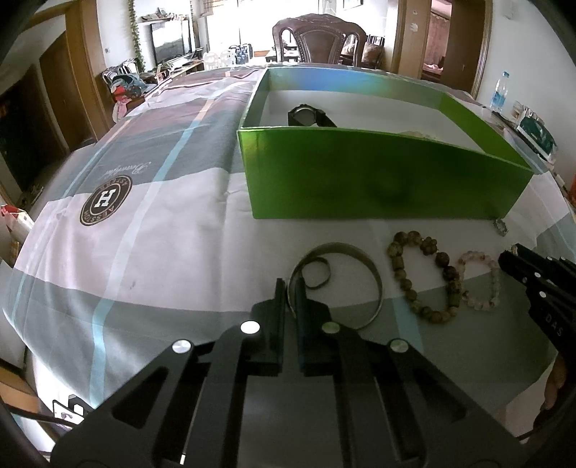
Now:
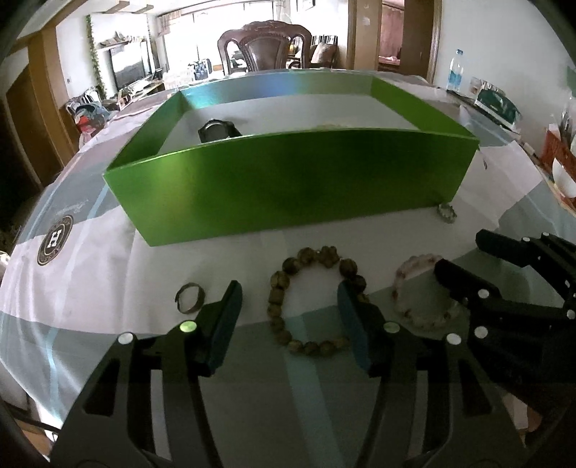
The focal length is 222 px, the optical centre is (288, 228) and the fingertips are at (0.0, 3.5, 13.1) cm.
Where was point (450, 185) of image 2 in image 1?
[505, 205]
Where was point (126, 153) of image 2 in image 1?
[250, 120]
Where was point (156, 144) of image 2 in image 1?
[258, 117]
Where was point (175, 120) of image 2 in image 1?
[265, 97]
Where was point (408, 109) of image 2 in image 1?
[475, 130]
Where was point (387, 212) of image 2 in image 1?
[455, 218]
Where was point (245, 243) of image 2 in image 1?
[342, 227]
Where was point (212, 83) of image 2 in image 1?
[295, 68]
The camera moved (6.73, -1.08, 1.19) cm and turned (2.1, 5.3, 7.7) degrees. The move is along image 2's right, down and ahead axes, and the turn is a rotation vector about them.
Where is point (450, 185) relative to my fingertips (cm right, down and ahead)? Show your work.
Match in image 1: (505, 205)
Lens distortion: too large to triangulate
Estimated depth ≈ 15.7 cm
Right of the camera ≈ 14.5 cm
Down from the camera ≈ -3.8 cm
From the fingertips = (right, down, depth) - fingertips = (14.5, -3.8, 15.7) - (0.0, 3.5, 13.1) = (14.5, -7.3, 2.6) cm
Between the fingers? no
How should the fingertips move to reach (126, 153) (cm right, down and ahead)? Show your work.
Match in image 1: (250, 120)
Lens distortion: too large to triangulate
Estimated depth ≈ 12.0 cm
Right of the camera ≈ -11.5 cm
Down from the camera ≈ -5.3 cm
From the fingertips = (right, down, depth) - fingertips = (-11.5, -5.3, 12.0) - (0.0, 3.5, 13.1) = (-11.5, -8.8, -1.1) cm
Between the fingers? no
